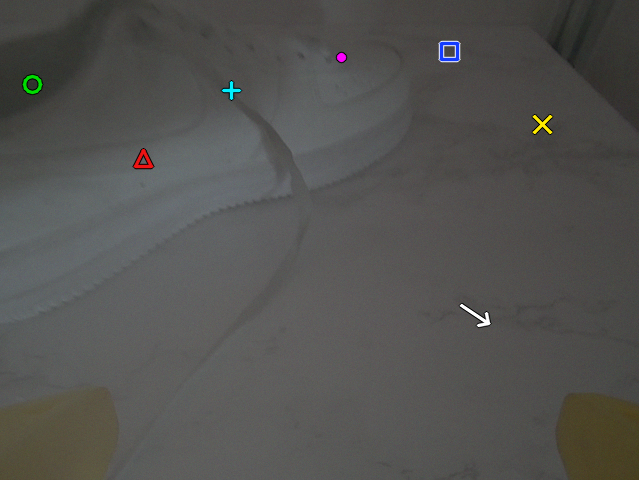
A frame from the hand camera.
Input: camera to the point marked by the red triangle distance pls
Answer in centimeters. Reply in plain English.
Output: The range from the camera to the point marked by the red triangle is 18.7 cm.
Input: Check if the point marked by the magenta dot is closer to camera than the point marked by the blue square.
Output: yep
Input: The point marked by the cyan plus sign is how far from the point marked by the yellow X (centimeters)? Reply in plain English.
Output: The distance from the point marked by the yellow X to the point marked by the cyan plus sign is 24.0 cm.
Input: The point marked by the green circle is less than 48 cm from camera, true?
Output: yep
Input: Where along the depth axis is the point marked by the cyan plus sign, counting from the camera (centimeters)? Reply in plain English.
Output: The scene depth at the point marked by the cyan plus sign is 20.0 cm.
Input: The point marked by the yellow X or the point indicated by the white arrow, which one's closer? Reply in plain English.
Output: Looking at the point indicated by the white arrow and the point marked by the yellow X, what sits nearer the lens is the point indicated by the white arrow.
